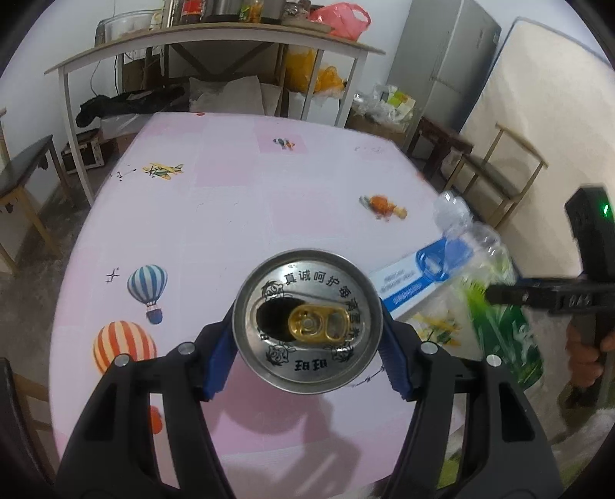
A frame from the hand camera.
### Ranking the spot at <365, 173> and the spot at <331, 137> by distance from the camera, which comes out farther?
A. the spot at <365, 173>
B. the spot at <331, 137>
B. the spot at <331, 137>

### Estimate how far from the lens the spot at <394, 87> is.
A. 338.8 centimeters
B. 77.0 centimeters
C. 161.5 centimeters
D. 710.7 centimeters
C. 161.5 centimeters

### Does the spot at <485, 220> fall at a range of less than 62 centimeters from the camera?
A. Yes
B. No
B. No

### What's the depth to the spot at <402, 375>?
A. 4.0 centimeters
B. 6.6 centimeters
B. 6.6 centimeters

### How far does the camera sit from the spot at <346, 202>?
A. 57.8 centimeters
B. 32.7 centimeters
B. 32.7 centimeters

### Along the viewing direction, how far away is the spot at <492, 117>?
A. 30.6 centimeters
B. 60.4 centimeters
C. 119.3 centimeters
C. 119.3 centimeters

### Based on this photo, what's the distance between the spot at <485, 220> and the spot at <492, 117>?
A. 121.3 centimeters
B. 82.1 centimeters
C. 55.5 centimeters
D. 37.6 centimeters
B. 82.1 centimeters

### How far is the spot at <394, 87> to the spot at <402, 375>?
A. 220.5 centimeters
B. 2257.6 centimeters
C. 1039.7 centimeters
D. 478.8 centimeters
A. 220.5 centimeters

